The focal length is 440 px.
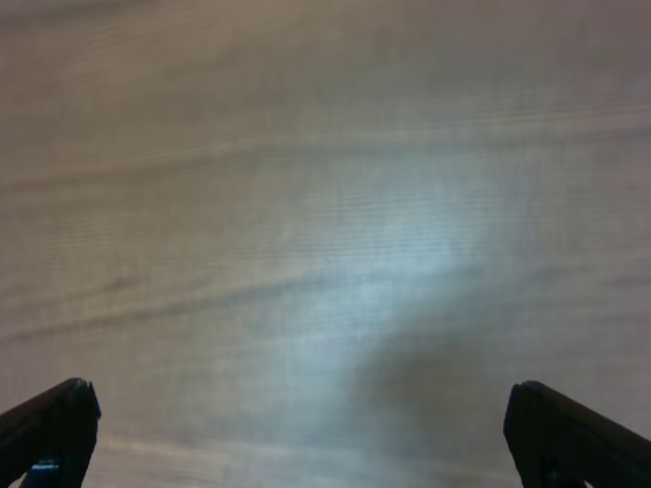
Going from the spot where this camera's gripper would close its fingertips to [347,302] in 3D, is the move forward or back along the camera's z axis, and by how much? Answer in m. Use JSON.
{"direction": "forward", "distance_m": 0.215}

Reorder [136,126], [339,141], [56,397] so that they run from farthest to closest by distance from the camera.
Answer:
[136,126] → [339,141] → [56,397]

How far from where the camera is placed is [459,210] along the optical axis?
305 millimetres

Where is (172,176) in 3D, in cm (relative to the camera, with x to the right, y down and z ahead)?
(-12.4, -5.4, 34.9)

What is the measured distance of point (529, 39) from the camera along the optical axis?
0.313 meters

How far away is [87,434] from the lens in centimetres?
8.9

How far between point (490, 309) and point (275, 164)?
0.183 metres

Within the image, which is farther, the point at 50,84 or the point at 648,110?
the point at 50,84

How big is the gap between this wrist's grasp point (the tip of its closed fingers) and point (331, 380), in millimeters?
218

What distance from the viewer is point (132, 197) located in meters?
0.353

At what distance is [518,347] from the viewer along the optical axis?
11.26 inches

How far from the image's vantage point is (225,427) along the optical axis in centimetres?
31.3

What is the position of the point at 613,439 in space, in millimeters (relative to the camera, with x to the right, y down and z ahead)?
(43, 29, 68)

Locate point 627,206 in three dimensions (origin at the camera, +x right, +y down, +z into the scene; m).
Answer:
(0.190, -0.024, 0.286)

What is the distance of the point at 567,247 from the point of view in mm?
289

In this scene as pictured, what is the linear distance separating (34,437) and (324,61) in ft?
1.058

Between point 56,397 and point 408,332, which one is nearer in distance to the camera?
point 56,397

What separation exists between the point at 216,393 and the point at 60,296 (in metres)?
0.159

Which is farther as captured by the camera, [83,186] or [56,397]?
[83,186]

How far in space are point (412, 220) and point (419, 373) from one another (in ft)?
0.339

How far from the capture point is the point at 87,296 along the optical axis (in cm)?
34.8

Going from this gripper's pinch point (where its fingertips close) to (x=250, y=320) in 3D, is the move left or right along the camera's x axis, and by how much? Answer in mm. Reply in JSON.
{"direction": "left", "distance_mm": 50}

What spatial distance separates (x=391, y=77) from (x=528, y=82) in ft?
0.307

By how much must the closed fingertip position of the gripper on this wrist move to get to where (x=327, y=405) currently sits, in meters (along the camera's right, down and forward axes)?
(0.007, 0.077, 0.207)

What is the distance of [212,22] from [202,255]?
197mm

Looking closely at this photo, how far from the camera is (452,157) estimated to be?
0.311 metres

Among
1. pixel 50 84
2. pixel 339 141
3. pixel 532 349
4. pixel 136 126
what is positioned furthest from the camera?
pixel 50 84
